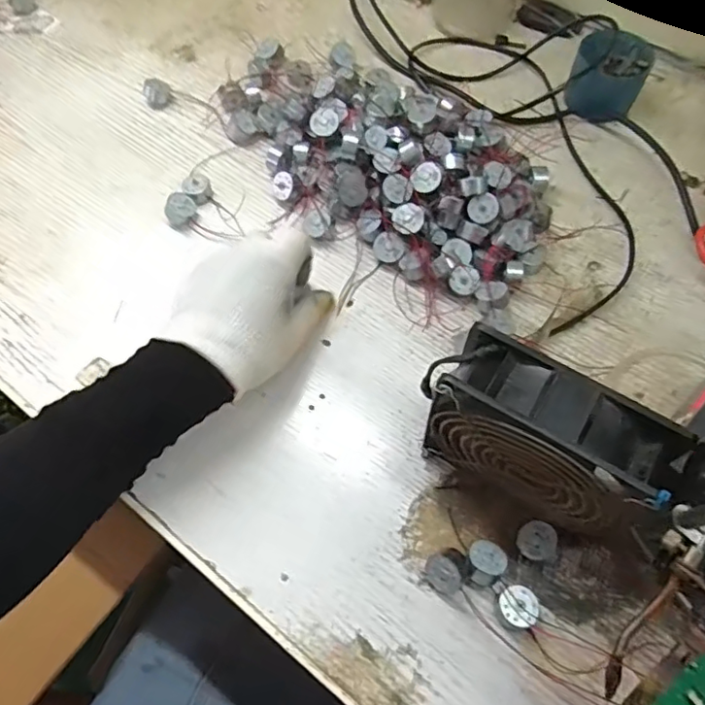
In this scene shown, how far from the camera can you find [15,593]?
1.090ft

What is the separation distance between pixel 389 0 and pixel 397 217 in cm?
31.2

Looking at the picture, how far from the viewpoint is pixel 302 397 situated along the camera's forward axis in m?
0.41

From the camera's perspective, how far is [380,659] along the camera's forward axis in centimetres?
33.4

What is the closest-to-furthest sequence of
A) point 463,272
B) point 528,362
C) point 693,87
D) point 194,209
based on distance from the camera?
point 528,362
point 463,272
point 194,209
point 693,87

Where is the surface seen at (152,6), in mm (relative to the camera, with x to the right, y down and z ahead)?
(-212, -368, 604)

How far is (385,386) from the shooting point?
16.25 inches

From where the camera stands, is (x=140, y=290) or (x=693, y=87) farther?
(x=693, y=87)

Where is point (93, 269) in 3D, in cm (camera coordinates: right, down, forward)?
(-21.1, -6.8, 46.2)

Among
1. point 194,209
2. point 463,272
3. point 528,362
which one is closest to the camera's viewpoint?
point 528,362

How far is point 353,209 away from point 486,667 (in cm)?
33.9

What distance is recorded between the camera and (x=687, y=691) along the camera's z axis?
272mm

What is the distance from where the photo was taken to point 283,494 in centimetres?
38.0

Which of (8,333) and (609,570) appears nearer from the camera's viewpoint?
(609,570)

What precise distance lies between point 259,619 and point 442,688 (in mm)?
114

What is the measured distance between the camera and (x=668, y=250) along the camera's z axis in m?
0.46

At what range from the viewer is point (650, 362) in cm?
41.7

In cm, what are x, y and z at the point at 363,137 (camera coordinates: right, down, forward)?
(0.9, -17.9, 47.3)

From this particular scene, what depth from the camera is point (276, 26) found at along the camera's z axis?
0.59 m

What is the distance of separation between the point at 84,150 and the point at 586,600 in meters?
0.54

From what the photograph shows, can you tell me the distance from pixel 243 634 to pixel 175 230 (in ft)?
1.12

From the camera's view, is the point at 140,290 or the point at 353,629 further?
the point at 140,290

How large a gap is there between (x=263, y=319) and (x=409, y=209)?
0.16 m
